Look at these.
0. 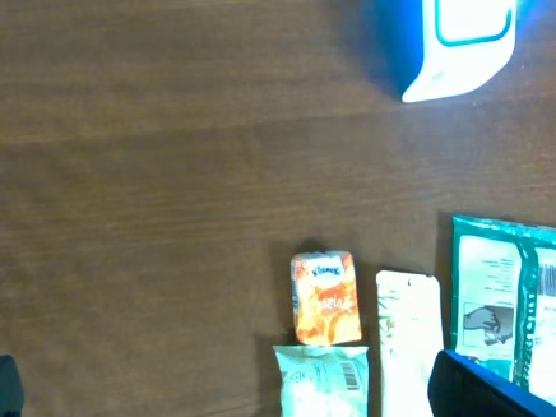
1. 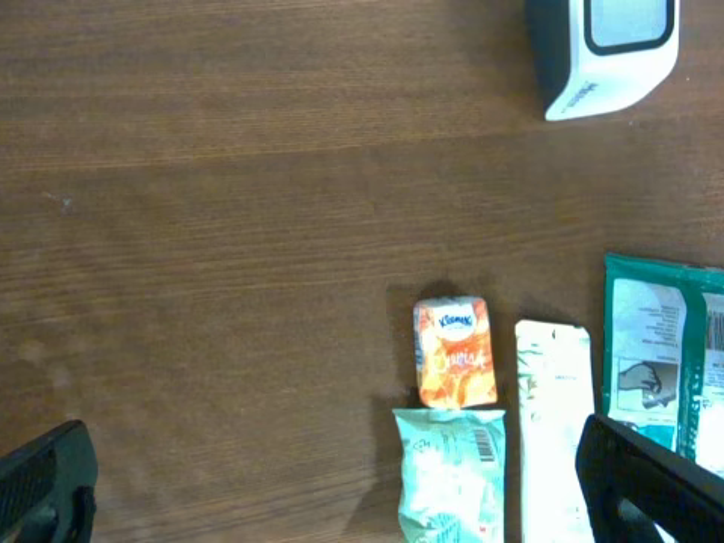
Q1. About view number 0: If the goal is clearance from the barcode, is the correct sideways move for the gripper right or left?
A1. left

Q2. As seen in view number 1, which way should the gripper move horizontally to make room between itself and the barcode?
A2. left

